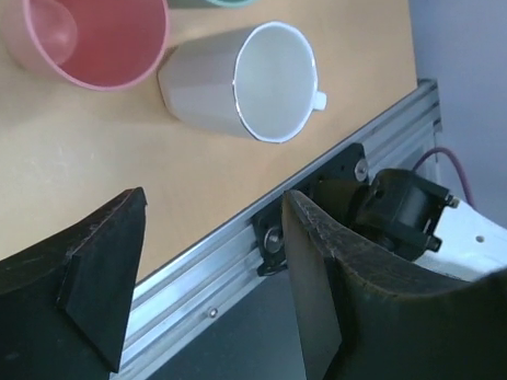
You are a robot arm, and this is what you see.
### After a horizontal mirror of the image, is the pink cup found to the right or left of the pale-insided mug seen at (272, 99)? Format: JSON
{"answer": "right"}

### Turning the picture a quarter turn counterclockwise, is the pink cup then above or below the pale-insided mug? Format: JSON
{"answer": "below"}

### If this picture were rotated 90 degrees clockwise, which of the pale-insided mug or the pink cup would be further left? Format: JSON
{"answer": "the pale-insided mug"}

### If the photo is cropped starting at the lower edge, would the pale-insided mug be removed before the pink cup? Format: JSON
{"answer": "yes"}

